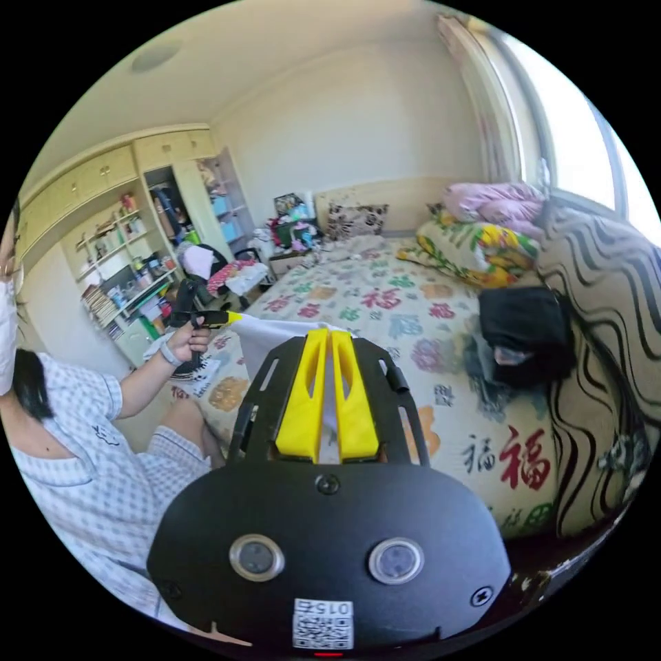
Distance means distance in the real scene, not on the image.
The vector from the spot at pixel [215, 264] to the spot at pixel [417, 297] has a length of 2297 mm.
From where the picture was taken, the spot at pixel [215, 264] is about 2101 mm away.
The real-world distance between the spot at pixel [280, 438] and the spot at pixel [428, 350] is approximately 895 mm.
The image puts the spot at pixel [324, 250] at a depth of 2081 mm.
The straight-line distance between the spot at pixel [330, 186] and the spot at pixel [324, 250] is 1045 mm.
